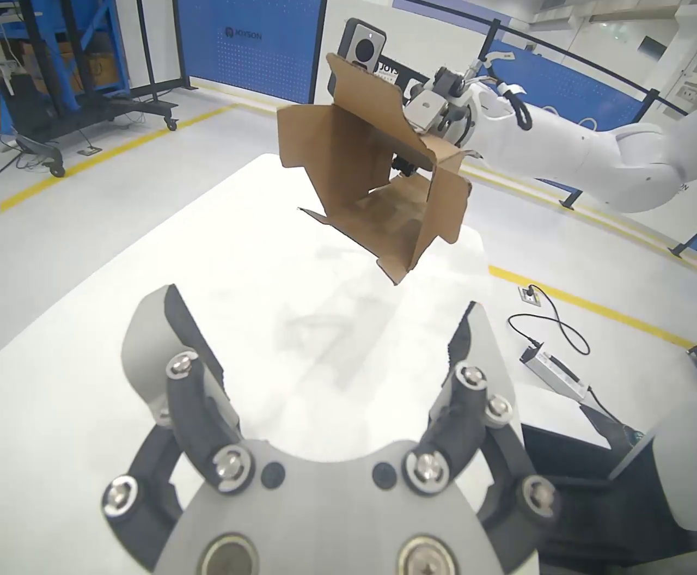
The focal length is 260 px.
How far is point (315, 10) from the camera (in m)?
2.097
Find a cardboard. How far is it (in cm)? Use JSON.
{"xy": [344, 144], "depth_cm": 19.2}
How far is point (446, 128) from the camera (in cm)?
20.6
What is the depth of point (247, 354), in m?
0.305
